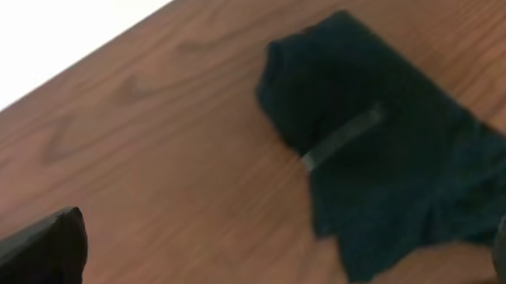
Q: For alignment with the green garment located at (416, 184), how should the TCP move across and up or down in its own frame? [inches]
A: right 3; down 4
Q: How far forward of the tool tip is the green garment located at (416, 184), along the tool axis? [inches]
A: 6
